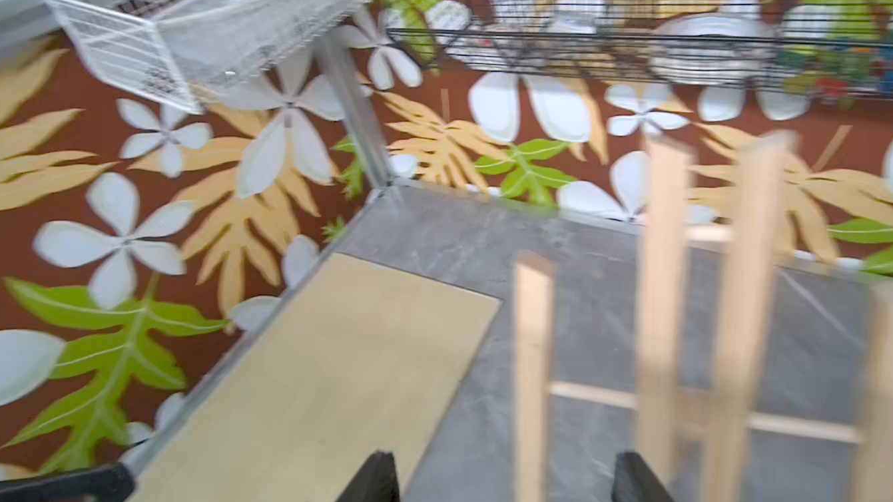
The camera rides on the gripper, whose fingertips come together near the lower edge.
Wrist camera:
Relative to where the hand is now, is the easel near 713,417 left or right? right
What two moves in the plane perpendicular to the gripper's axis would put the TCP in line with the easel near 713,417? 9 cm to the right / 6 cm down
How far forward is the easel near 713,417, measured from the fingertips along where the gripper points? 7 cm
